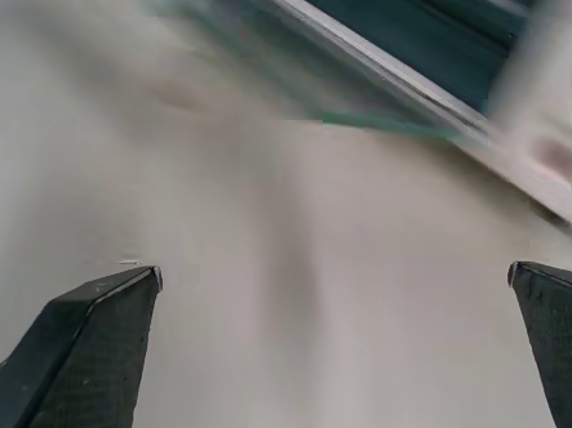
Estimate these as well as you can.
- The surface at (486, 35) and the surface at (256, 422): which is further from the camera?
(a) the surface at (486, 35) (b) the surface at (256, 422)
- (a) the surface at (486, 35)
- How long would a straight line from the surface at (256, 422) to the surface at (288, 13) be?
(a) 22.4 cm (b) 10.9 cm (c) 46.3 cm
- (a) 22.4 cm
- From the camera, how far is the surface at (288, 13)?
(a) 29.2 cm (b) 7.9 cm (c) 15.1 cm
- (a) 29.2 cm
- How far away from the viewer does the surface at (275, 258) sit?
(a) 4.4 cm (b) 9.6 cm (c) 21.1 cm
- (c) 21.1 cm
